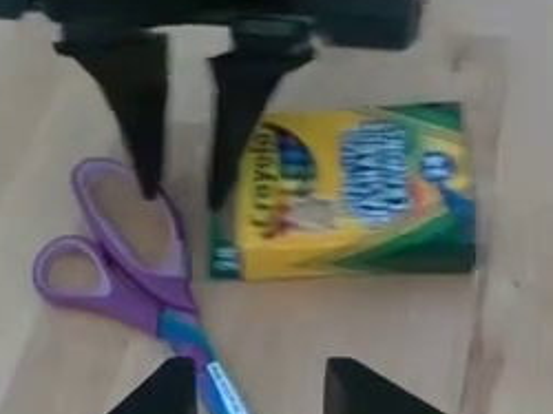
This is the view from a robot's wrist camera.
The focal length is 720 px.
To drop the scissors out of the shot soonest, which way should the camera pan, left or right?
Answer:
right
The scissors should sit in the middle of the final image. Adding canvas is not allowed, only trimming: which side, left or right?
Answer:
right
